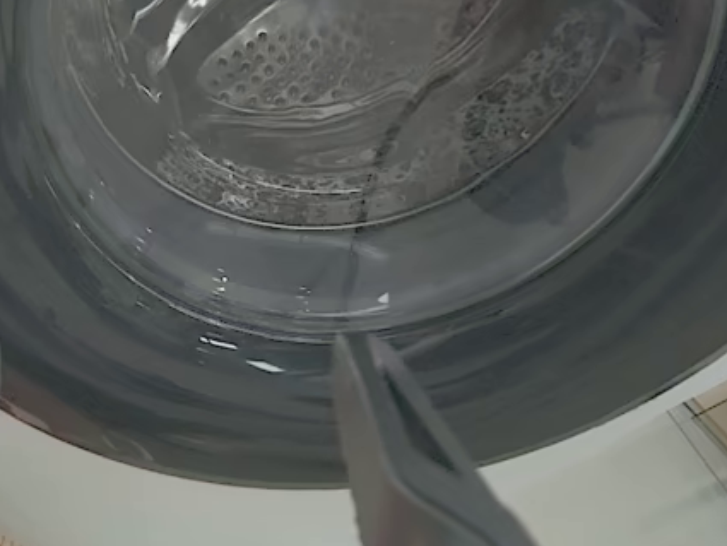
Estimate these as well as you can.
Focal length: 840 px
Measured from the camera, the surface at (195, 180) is 409 millimetres away.
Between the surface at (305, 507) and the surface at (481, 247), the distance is 208 millimetres.
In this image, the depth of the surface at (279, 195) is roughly 435 millimetres.
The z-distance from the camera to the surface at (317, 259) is 460 millimetres.
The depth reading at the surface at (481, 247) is 466 millimetres.
